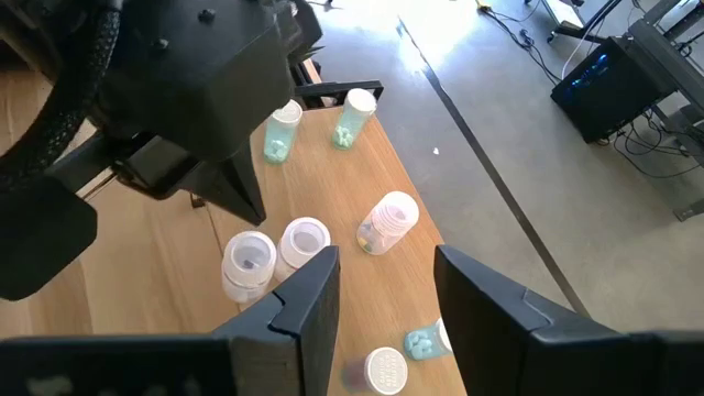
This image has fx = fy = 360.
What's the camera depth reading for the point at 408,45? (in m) 2.27
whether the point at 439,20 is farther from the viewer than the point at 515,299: Yes
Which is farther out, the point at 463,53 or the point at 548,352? point at 463,53
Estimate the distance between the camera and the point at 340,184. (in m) 0.34
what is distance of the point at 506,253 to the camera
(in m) 1.71
